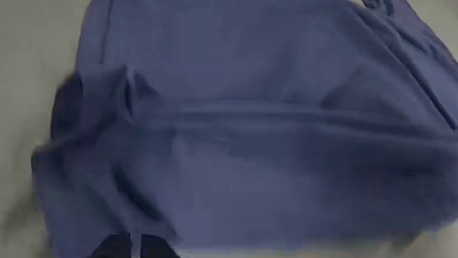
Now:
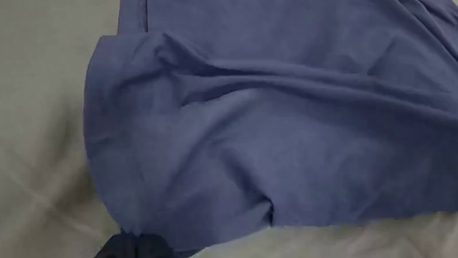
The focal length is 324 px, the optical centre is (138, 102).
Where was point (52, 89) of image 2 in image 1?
[16, 103]
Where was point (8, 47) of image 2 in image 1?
out of view
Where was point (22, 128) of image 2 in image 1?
out of view
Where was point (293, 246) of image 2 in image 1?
out of view
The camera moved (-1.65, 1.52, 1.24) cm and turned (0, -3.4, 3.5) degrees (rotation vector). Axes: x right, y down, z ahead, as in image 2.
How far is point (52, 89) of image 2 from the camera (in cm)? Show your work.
Match in image 1: (16, 103)
Lens distortion: too large to triangulate
Depth ≈ 22.1 cm
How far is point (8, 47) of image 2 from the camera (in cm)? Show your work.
Match in image 1: out of view, so can't triangulate
Depth ≈ 23.9 cm
